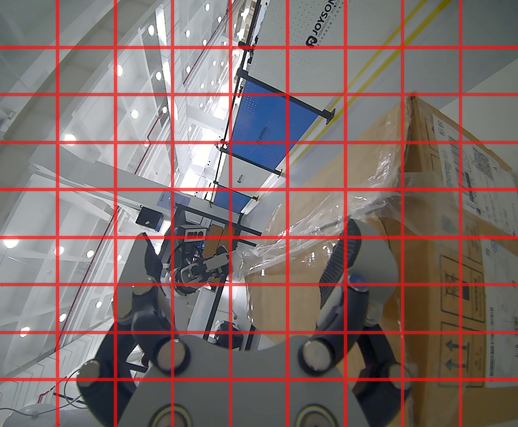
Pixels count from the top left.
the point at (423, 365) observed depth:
84mm.
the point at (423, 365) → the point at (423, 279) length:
41mm.
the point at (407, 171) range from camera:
120mm.
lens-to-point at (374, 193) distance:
126mm.
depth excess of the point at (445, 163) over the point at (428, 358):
35mm.
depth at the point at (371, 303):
73mm.
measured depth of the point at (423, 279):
97mm.
